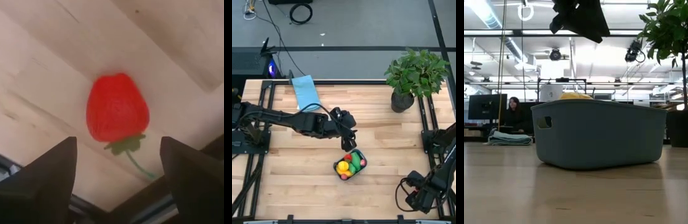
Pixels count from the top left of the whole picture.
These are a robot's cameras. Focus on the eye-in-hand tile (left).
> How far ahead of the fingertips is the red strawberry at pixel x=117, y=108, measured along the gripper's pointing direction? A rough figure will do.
17 millimetres.
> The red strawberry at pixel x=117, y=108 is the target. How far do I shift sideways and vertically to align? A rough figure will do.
2 millimetres left, 12 millimetres up.
